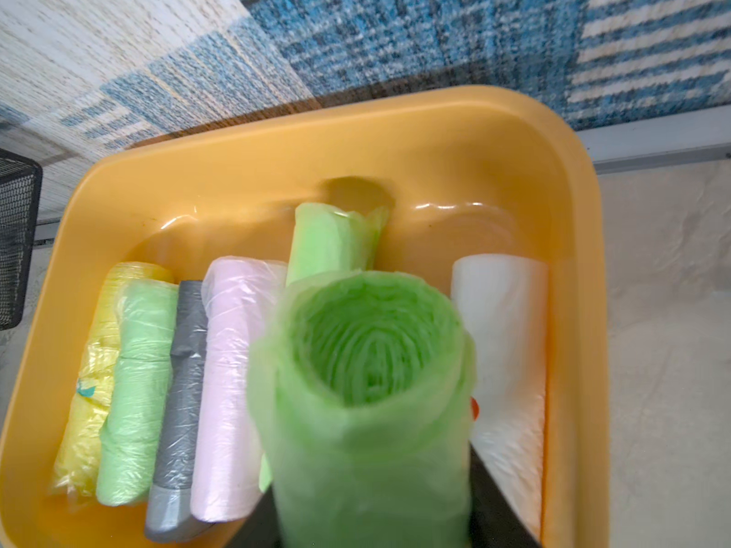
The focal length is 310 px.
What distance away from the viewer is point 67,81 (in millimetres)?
206

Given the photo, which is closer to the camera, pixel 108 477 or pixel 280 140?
pixel 280 140

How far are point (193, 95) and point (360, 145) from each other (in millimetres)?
125

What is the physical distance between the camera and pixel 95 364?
24.1 centimetres

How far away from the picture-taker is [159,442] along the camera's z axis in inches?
8.10

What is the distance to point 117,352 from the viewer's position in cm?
23.5

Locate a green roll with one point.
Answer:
[367,379]

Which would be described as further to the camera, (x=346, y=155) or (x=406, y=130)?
(x=346, y=155)

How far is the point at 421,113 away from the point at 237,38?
10.6 cm

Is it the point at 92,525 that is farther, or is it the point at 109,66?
the point at 92,525

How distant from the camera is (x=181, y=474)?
0.196 metres

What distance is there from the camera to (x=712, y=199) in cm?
13.8

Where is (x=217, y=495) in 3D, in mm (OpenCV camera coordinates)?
(-80, 113, 174)

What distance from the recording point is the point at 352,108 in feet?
0.484

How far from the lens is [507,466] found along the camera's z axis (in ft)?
0.395

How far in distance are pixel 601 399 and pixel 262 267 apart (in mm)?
171

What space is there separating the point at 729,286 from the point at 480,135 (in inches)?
5.19

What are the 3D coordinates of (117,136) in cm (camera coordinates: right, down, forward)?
(-19.6, -10.2, 25.5)
